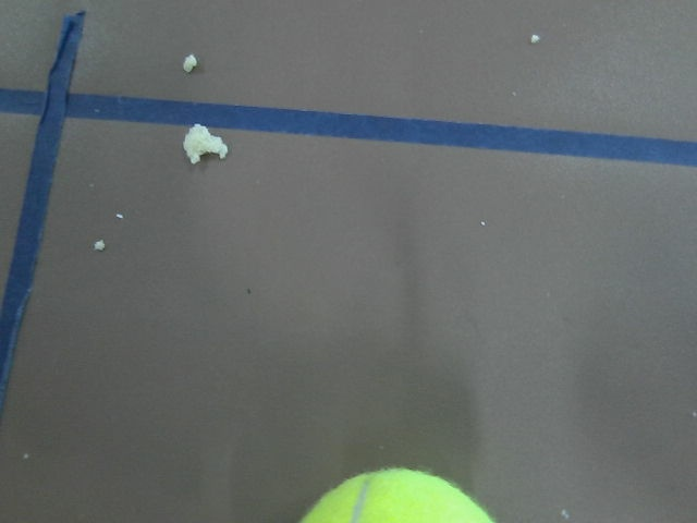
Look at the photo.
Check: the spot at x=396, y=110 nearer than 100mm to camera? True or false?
False

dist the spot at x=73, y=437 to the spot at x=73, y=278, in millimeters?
58mm

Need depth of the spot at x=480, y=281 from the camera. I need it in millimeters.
188mm

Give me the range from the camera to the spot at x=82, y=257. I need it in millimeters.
191mm

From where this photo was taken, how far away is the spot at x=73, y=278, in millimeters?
190mm

